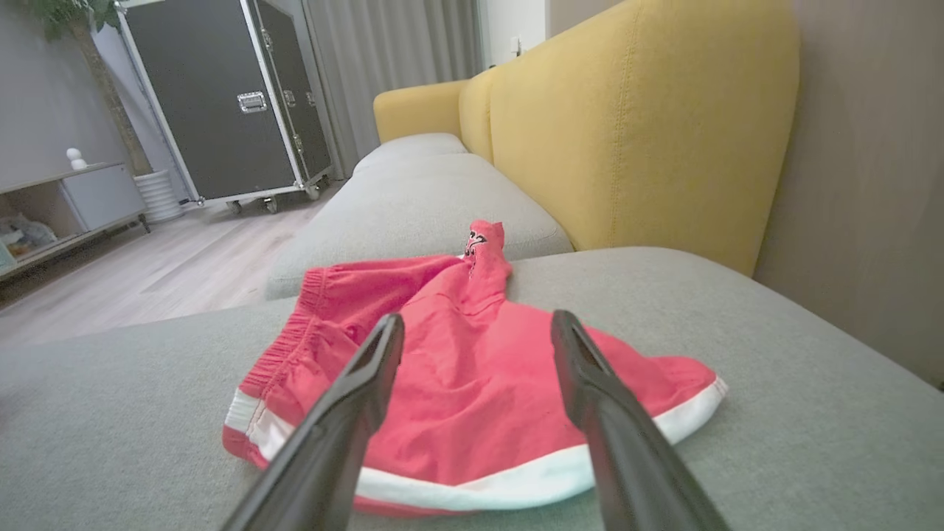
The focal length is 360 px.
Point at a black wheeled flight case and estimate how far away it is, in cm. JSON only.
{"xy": [229, 96], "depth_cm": 211.6}
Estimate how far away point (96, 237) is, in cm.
242.1
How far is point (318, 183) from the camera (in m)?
2.951
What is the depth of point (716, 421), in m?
0.210
